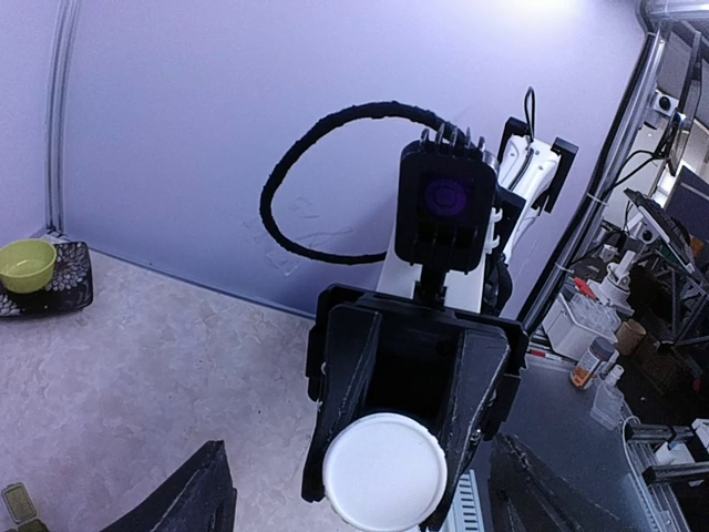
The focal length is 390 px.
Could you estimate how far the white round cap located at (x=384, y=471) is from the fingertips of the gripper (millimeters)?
13 mm.
